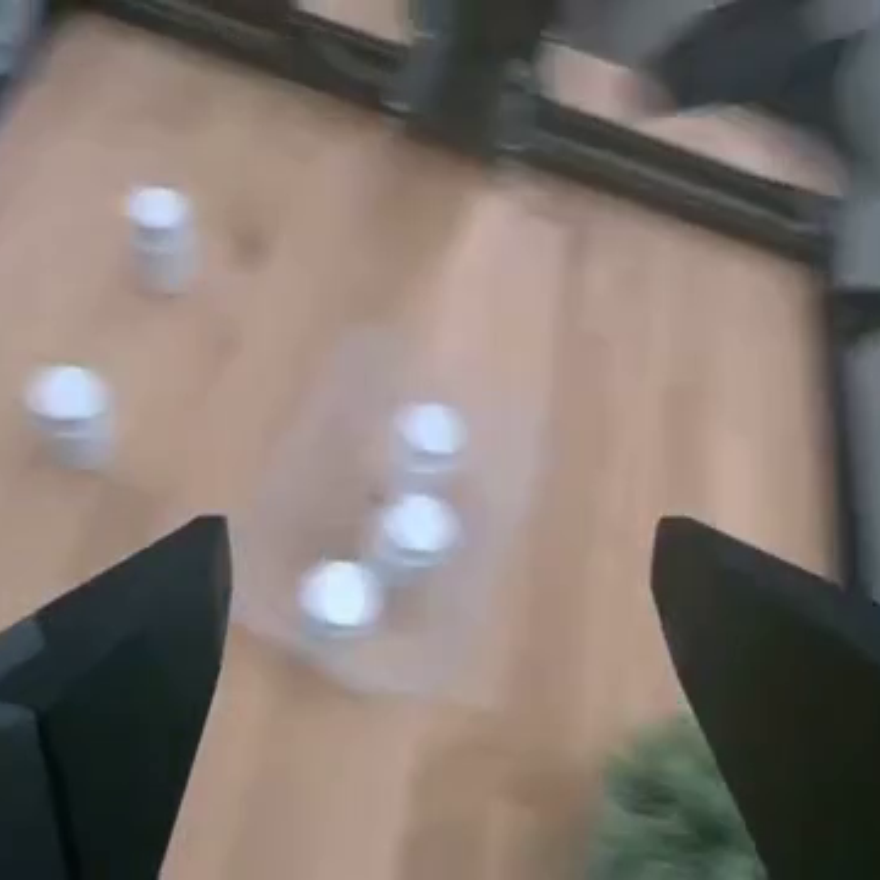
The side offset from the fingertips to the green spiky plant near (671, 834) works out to 13.5 centimetres to the right.
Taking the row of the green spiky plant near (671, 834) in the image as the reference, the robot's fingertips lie above it.
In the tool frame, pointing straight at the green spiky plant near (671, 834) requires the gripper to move down.
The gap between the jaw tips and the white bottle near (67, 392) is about 38.8 centimetres.
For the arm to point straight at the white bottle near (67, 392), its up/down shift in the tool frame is 7.8 centimetres down.
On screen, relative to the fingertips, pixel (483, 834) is lower.
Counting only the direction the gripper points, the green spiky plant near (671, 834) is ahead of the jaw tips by 18.8 centimetres.
